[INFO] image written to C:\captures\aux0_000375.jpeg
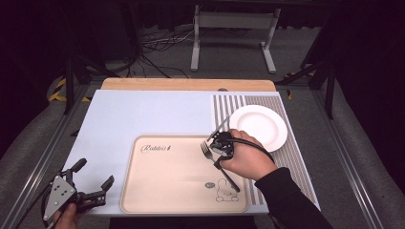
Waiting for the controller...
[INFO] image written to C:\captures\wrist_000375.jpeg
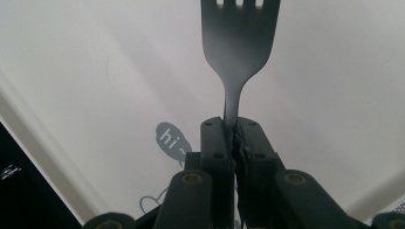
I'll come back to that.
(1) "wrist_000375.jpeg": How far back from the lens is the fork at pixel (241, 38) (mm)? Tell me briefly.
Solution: Estimated at 91 millimetres.
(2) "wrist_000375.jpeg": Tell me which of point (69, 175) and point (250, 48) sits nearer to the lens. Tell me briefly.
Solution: Point (250, 48), I think.
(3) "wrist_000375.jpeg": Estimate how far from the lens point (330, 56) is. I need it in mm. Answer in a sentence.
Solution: I'd say 162 millimetres.
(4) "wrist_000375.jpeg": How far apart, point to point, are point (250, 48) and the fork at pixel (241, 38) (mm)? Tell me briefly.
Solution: Around 5 millimetres, point to point.
